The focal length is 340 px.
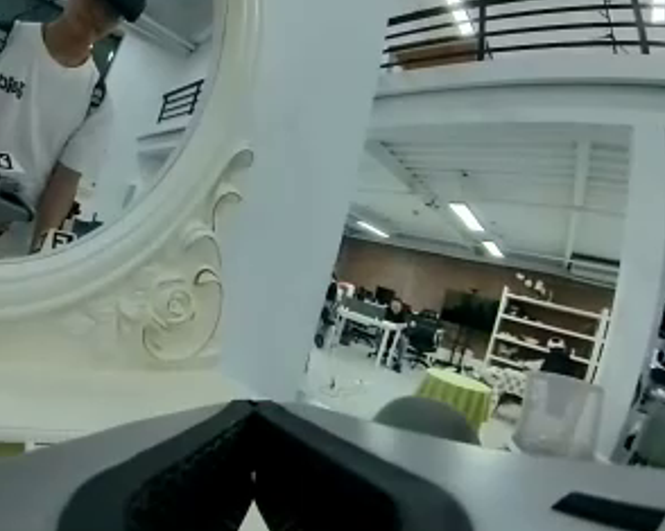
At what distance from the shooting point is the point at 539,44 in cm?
247.7

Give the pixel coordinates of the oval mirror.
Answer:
[10, 35]

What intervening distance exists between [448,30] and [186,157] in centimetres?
350.6

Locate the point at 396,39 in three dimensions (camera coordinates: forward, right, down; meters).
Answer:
(3.148, 0.756, -2.296)

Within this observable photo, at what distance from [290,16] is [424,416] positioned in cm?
91.3

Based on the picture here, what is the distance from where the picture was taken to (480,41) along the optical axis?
2582 mm

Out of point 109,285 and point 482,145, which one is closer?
point 109,285

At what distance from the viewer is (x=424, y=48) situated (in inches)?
117.18

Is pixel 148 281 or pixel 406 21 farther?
pixel 406 21

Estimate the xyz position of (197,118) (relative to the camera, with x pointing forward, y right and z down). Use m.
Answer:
(0.390, -0.168, -0.191)

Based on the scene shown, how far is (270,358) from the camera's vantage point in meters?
0.615

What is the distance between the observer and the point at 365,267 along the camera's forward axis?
618.3cm

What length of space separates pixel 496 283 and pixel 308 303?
6.492 metres

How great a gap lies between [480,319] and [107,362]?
22.359 ft

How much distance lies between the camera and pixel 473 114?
2.483 meters

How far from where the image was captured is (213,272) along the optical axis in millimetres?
440

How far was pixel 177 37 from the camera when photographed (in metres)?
0.351

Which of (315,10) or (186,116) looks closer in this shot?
(186,116)
